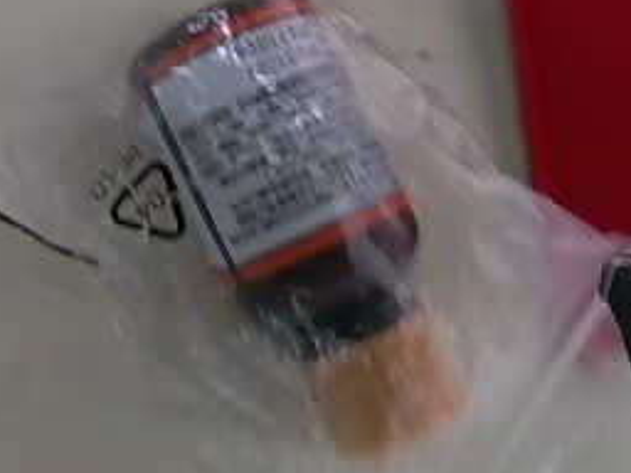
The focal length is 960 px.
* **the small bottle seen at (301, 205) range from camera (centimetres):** 12.6
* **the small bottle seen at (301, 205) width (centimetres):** 2.8
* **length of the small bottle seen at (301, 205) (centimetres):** 6.7
